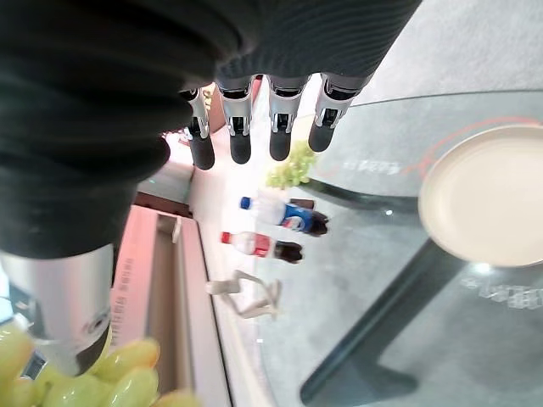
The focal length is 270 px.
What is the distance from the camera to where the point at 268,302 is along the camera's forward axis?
2.553 ft

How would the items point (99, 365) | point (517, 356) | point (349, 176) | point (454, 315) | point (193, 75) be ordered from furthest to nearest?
point (349, 176)
point (454, 315)
point (517, 356)
point (99, 365)
point (193, 75)

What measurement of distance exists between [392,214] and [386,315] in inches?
7.36

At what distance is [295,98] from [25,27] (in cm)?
13.4

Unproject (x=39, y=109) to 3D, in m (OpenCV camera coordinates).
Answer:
(-0.034, -0.016, 0.041)

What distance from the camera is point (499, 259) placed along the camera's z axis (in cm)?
35.2

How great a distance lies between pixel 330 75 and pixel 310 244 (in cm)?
61.3

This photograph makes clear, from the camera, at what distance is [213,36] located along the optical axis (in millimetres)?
57

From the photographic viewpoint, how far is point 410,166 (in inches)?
19.57

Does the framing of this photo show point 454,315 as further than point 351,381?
No

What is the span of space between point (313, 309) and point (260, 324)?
24.3 centimetres

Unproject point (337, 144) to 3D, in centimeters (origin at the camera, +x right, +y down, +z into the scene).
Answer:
(19.6, -18.5, 68.3)

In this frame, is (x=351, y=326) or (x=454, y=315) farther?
(x=351, y=326)

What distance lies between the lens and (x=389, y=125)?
0.548 meters

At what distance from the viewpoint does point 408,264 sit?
47.1 centimetres

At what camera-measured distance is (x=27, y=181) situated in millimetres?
44

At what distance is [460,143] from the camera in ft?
1.369

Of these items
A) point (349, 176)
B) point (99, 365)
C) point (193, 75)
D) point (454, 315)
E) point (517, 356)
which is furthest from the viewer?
point (349, 176)

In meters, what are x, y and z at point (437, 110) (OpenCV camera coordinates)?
(0.305, -0.185, 0.465)

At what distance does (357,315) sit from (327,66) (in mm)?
544

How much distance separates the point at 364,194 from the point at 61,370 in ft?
1.892

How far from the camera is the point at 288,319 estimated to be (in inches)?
28.42

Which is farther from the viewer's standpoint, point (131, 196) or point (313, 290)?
point (313, 290)
